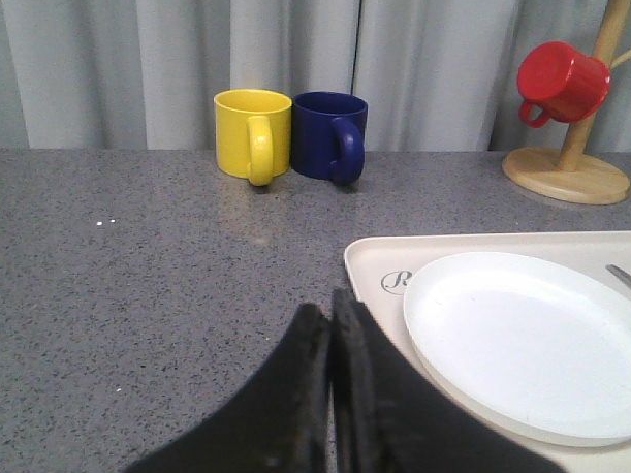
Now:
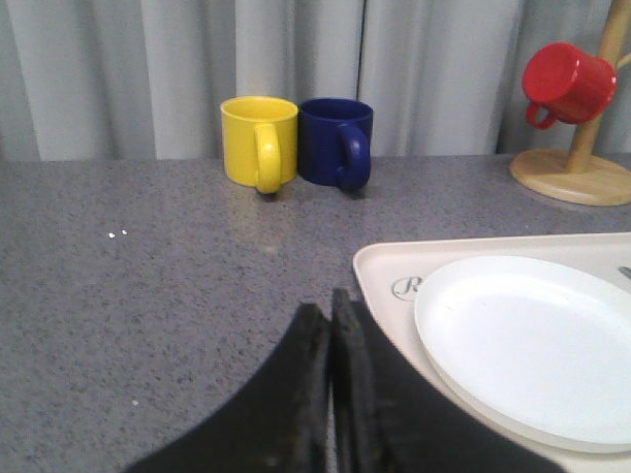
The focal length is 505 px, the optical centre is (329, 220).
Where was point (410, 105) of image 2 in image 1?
[404, 101]
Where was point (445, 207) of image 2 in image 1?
[437, 202]
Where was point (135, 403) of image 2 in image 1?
[118, 390]
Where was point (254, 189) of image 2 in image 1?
[246, 181]
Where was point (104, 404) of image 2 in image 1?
[87, 391]
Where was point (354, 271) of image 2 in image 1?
[344, 264]
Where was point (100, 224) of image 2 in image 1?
[88, 212]
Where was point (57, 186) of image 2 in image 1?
[46, 174]
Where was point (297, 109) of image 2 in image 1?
[291, 102]
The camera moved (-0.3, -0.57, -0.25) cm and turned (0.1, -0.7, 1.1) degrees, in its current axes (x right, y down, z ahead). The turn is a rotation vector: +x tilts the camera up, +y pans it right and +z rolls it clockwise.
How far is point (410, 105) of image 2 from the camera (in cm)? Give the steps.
Match in image 1: (404, 101)
Lens distortion: small
Corrected for the turn = (404, 101) rotated by (-0.1, 0.7, -1.1) degrees = (408, 100)
Parallax in y = 100 - 105 = -5 px, too small to triangulate
Depth by eye ≈ 66.9 cm
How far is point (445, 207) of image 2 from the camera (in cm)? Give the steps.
Match in image 1: (437, 202)
Lens distortion: small
Corrected for the turn = (437, 202) rotated by (-0.1, 0.7, -1.1) degrees = (443, 201)
Parallax in y = 201 - 207 = -6 px, too small to triangulate
Depth by eye ≈ 56.7 cm
